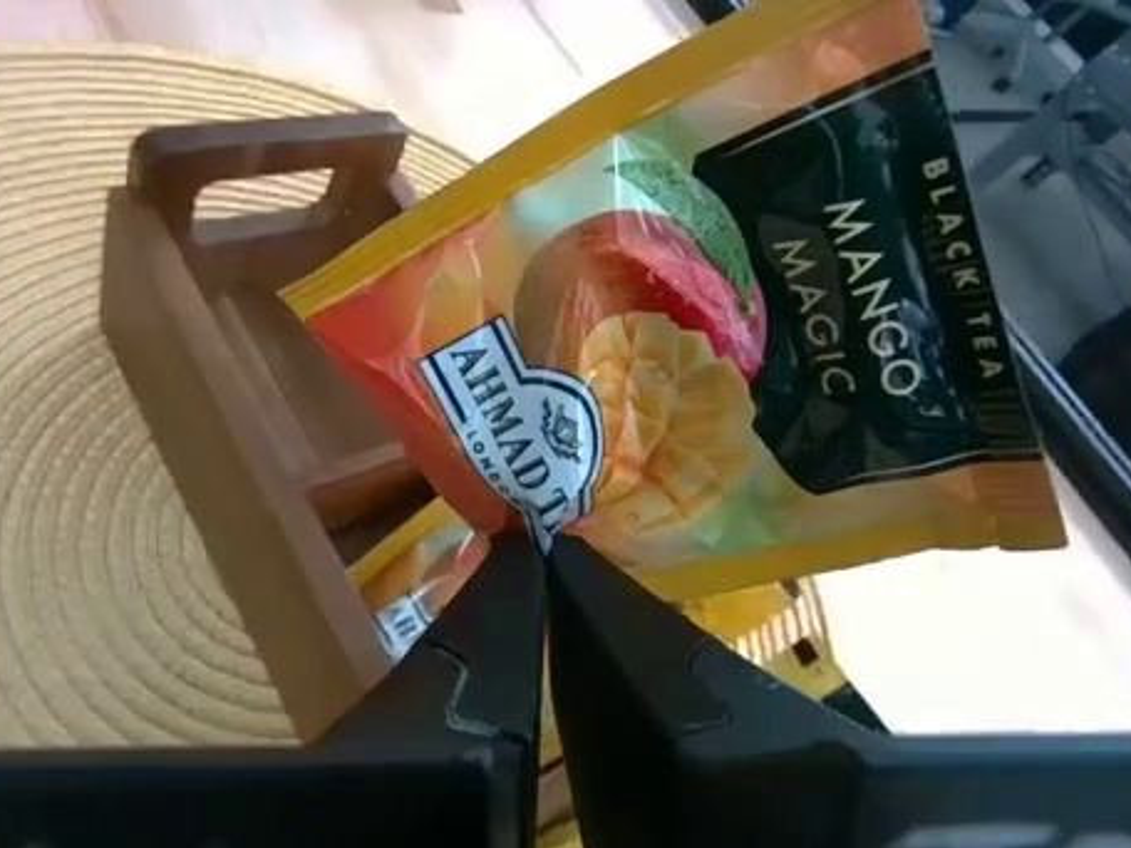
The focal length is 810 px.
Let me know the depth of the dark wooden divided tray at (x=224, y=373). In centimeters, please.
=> 17.1 cm
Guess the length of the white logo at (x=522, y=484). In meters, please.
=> 0.029 m
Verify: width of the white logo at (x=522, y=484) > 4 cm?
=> no
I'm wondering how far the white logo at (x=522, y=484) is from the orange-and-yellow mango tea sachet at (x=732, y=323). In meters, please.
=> 0.036 m
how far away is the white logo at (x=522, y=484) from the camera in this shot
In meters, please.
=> 0.114 m
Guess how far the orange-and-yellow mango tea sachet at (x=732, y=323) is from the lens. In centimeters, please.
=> 11.0 cm
